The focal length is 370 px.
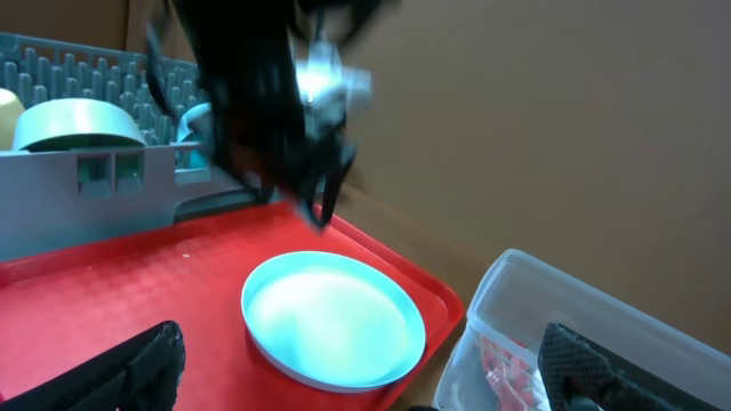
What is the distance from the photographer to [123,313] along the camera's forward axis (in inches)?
12.16

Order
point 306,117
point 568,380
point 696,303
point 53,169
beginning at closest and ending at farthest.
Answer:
point 568,380 → point 306,117 → point 53,169 → point 696,303

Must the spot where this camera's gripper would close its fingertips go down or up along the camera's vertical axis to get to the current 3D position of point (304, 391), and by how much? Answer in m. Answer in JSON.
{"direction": "down", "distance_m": 0.115}

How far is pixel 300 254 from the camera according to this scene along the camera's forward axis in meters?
0.437

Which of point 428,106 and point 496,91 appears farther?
point 428,106

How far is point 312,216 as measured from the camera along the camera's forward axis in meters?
0.280

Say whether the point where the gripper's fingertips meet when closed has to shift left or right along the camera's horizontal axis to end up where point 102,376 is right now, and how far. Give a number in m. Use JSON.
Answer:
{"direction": "left", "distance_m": 0.047}

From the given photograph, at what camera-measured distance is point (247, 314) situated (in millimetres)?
339

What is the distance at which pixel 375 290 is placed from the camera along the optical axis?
17.12 inches

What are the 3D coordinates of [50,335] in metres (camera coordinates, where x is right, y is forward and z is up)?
(-0.232, 0.274, -0.098)

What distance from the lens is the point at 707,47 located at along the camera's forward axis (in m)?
0.432

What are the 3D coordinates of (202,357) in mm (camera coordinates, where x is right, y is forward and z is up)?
(-128, 295, -123)

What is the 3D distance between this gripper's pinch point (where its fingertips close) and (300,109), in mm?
173

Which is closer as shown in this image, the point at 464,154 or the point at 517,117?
the point at 517,117

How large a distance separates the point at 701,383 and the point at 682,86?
0.337 metres

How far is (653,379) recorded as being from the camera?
0.065 meters

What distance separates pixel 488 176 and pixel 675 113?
243mm

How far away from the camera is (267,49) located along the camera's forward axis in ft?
0.668

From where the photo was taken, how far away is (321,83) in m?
0.262

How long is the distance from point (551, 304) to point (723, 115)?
30.9 cm

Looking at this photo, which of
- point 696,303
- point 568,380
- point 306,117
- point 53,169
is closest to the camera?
point 568,380

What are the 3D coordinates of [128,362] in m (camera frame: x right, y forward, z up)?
(-0.046, 0.073, -0.031)

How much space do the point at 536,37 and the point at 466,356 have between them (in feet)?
1.448

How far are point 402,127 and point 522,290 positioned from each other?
13.89 inches

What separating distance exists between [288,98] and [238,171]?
8.0 cm

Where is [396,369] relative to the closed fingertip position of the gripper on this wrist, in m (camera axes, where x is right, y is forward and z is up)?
(0.031, 0.236, -0.113)

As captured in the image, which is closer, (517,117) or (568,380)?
(568,380)
